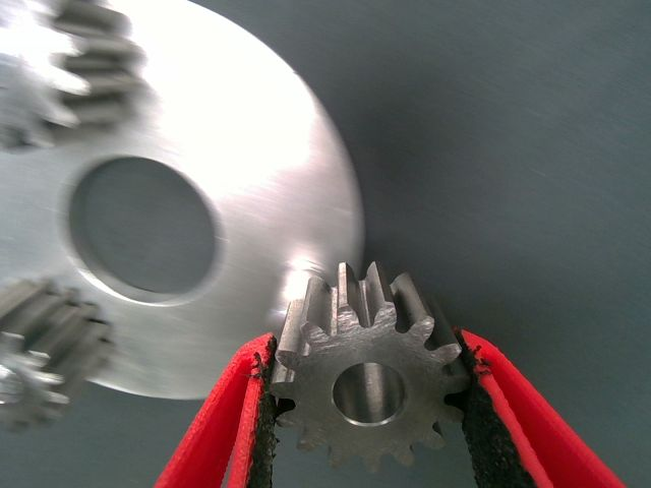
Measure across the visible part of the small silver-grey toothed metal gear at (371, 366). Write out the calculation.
True size ~ 3.9 cm
Edge pixels: (277, 351), (467, 382)
Apparent size = sqrt((467 - 277)**2 + (382 - 351)**2) = 193 px
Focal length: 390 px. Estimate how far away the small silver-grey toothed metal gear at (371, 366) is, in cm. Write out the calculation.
Depth = focal length * true size / apparent size = 390 * 3.9 / 193 = 7.9 cm
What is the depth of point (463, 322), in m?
0.143
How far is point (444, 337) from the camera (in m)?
0.080
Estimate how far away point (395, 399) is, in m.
0.084
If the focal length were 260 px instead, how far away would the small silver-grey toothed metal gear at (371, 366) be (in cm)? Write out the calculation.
Depth = focal length * true size / apparent size = 260 * 3.9 / 193 = 5.3 cm
